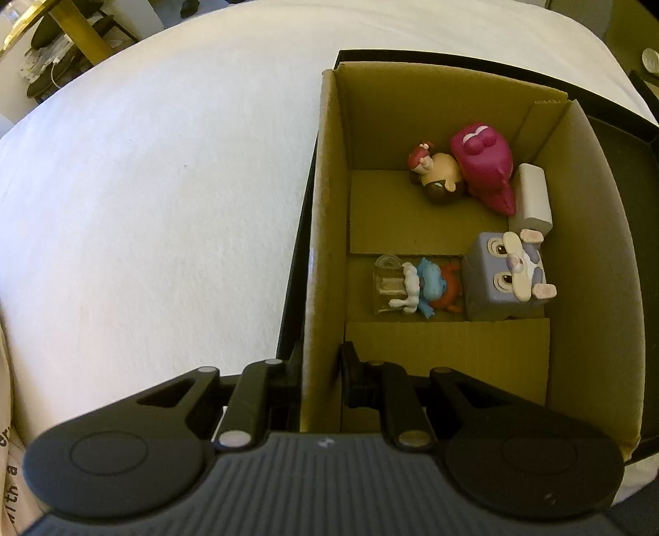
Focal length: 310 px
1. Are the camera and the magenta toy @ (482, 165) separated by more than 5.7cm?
yes
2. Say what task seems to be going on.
The gripper seems to be picking up small toys from a box or putting them into it.
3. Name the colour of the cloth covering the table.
White
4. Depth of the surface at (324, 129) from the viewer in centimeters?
Depth: 10.8cm.
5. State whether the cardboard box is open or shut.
The cardboard box is open at the top.
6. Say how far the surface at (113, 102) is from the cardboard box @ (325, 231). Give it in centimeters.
My estimate is 43.3cm.
